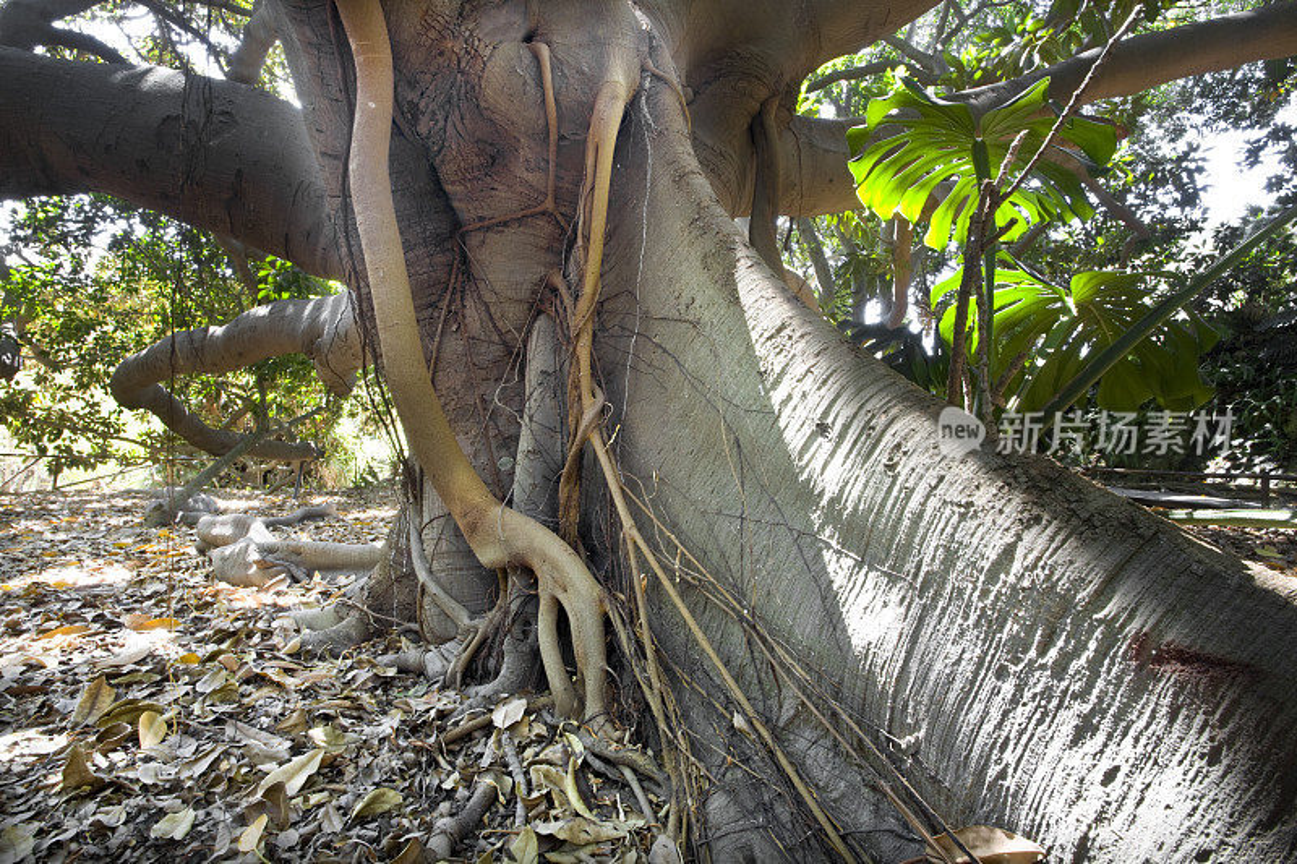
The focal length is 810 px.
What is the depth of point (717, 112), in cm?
384.8
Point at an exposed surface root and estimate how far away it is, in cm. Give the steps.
Pixel: (274, 555)
Opposite edges: (200, 543), (380, 556)
Span in the image = sqrt((380 - 200)^2 + (556 - 543)^2) = 180 px
Real span ≈ 90.0 cm
Depth = focal length * real span / span in the image = 810 * 90.0 / 180 = 405.0 cm
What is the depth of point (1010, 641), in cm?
189.7
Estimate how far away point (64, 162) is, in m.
3.32
